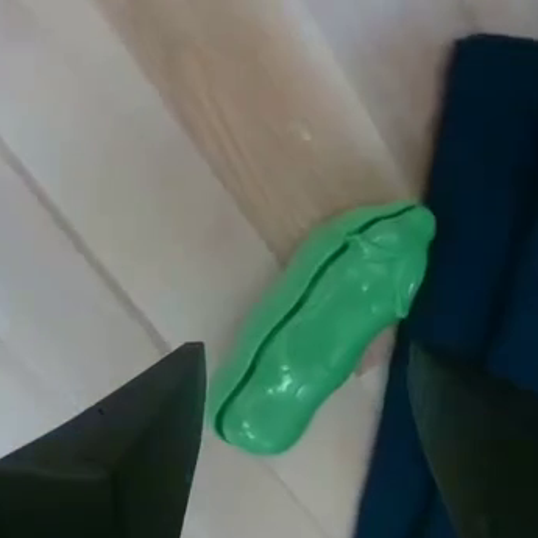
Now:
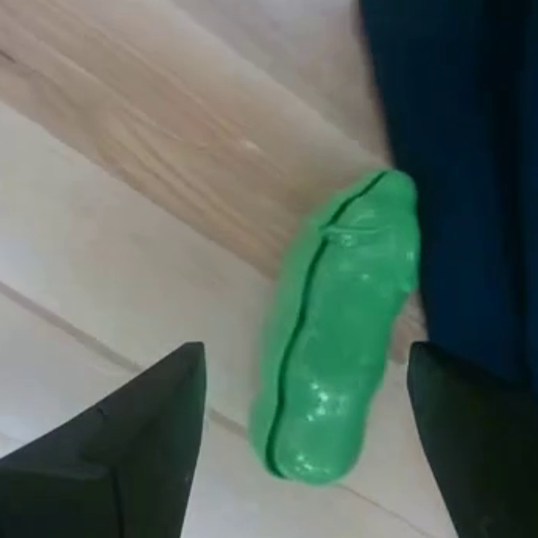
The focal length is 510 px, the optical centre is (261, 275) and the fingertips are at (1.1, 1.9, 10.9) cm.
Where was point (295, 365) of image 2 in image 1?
[279, 345]
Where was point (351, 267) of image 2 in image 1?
[357, 275]
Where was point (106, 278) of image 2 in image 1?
[130, 206]
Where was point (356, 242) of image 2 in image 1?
[371, 257]
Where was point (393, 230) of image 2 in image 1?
[406, 258]
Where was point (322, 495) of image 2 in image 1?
[250, 461]
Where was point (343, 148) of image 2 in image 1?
[384, 167]
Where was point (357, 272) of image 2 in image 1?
[360, 281]
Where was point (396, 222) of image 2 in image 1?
[411, 253]
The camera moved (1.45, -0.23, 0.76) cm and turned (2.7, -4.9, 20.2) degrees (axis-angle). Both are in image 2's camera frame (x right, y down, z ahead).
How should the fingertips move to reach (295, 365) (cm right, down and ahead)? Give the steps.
Same point in image 1: (279, 345)
Lens distortion: small
Corrected for the turn = (279, 345) rotated by (-2.7, 4.9, -20.2) degrees = (350, 351)
Shift in x = 350 - 295 = 55 px
Pixels from centre = 350 - 261 = 89 px
Depth = (focal length · move right - pixels from centre · move ahead) / shift = (510 · 1.45 - 89 · 0.76) / 55 = (739.5 - 67.64) / 55 = 671.86 / 55 = 12.2 cm
Right of the camera = (x - centre x) · depth / focal length = (295 - 261) · 12.2 / 510 = 0.8 cm
Down from the camera = (y - centre y) · depth / focal length = (365 - 275) · 12.2 / 510 = 2.2 cm
From the fingertips = (right, down, depth) - fingertips = (0.8, 2.2, 12.2) - (1.1, 1.9, 10.9) = (-0.3, 0.3, 1.3) cm
Would closing now pinch that exact spot? maybe
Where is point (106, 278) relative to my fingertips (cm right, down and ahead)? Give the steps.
Same point in image 1: (130, 206)
Lens distortion: small
Corrected for the turn = (130, 206) rotated by (-2.7, 4.9, -20.2) degrees = (164, 272)
Shift in x = 164 - 106 = 58 px
Pixels from centre = 164 - 261 = -97 px
Depth = (focal length · move right - pixels from centre · move ahead) / shift = (510 · 1.45 - (-97) · 0.76) / 58 = (739.5 - (-73.72)) / 58 = 813.22 / 58 = 14.0 cm
Right of the camera = (x - centre x) · depth / focal length = (106 - 261) · 14.0 / 510 = -4.3 cm
Down from the camera = (y - centre y) · depth / focal length = (278 - 275) · 14.0 / 510 = 0.1 cm
From the fingertips = (right, down, depth) - fingertips = (-4.3, 0.1, 14.0) - (1.1, 1.9, 10.9) = (-5.4, -1.8, 3.1) cm
Would closing now pinch that exact spot? no
